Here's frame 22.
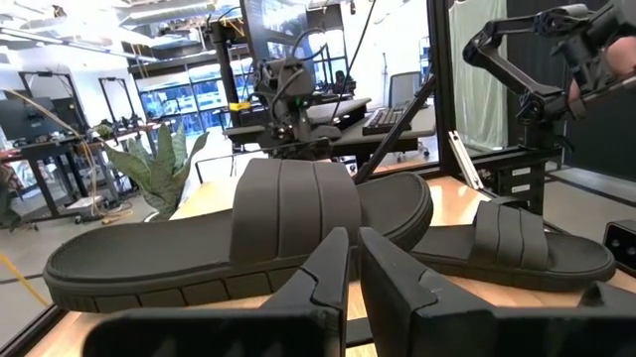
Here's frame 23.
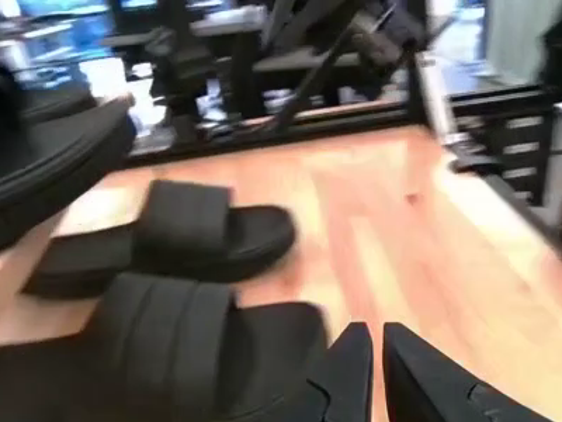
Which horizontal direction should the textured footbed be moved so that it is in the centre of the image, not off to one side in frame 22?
left
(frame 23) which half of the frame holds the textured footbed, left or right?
left
